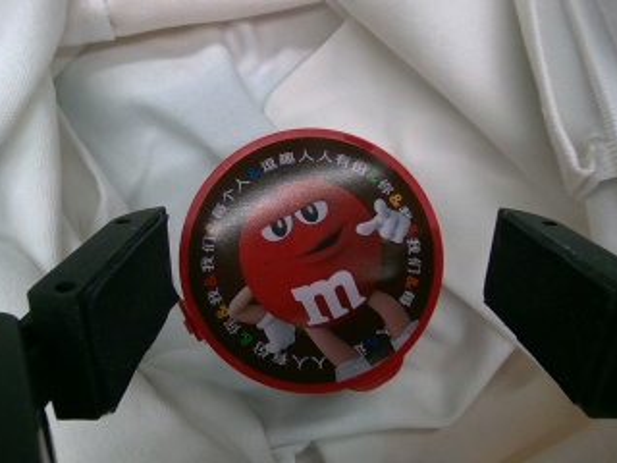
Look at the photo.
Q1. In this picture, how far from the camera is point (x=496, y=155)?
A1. roughly 0.171 metres

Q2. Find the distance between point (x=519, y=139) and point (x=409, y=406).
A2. roughly 0.104 metres

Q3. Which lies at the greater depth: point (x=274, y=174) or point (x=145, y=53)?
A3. point (x=145, y=53)

